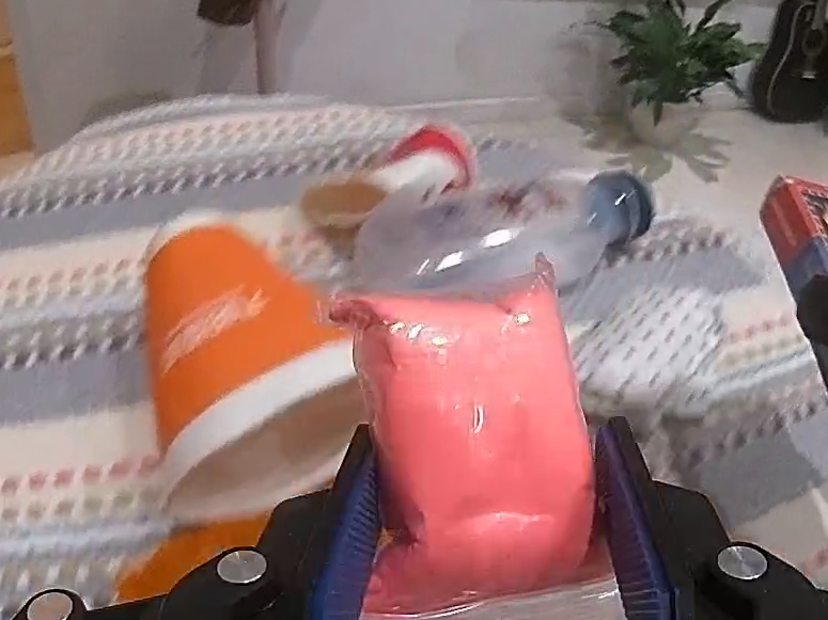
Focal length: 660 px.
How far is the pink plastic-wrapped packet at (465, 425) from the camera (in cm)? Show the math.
Physical size ≈ 5.2 cm
Edge pixels: (450, 295), (486, 599)
Apparent size = sqrt((486 - 450)^2 + (599 - 295)^2) = 306 px
Distance = focal length * physical size / apparent size = 660 * 5.2 / 306 = 11.2 cm
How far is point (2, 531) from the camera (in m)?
0.188
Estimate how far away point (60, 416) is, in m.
0.233
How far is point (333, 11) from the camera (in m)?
1.693
